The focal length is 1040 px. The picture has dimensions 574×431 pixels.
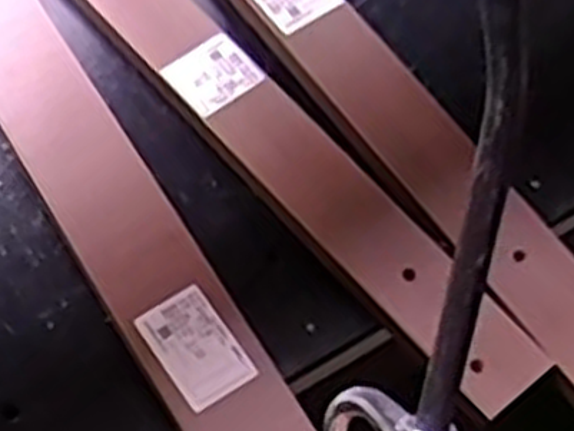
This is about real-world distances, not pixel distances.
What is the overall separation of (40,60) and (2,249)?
4.67 inches

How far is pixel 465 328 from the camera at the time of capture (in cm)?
24.3

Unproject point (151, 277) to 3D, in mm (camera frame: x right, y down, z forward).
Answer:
(-74, 33, 562)

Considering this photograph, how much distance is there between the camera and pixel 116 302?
55.5 cm

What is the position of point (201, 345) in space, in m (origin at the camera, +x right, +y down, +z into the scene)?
(-0.046, 0.069, 0.551)

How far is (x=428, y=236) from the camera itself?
23.82 inches

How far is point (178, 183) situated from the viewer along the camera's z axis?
611mm

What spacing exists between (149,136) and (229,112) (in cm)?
4.9

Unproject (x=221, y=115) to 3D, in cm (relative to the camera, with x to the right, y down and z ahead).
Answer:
(-4.0, -5.8, 61.7)

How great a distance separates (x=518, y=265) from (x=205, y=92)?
20.3 cm

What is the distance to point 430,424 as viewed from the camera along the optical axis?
0.252 meters

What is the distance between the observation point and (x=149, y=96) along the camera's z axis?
635 millimetres

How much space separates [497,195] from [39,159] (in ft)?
1.305

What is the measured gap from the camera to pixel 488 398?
56.7 cm

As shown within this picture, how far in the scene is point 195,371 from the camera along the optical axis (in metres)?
0.542

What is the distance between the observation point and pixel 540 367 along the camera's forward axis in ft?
1.898
